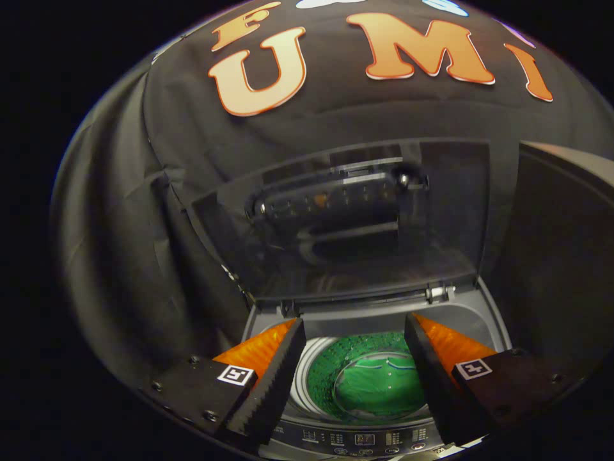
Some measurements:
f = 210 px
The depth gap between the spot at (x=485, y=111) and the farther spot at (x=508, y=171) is 3 in.
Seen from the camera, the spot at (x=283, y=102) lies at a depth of 17 in.
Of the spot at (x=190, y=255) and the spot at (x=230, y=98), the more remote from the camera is the spot at (x=190, y=255).
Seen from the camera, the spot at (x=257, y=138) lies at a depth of 21 in.
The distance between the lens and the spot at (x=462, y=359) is 2 in.
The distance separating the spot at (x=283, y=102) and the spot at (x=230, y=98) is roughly 7 in.
